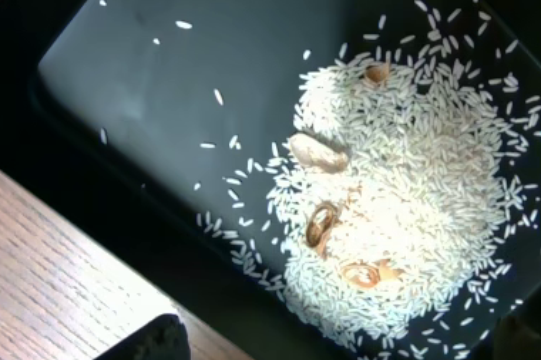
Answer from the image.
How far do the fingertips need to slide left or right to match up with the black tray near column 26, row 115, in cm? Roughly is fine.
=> From here, 13 cm left.
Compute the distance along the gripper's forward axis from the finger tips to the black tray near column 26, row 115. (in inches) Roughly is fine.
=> The black tray near column 26, row 115 is 5 in ahead.
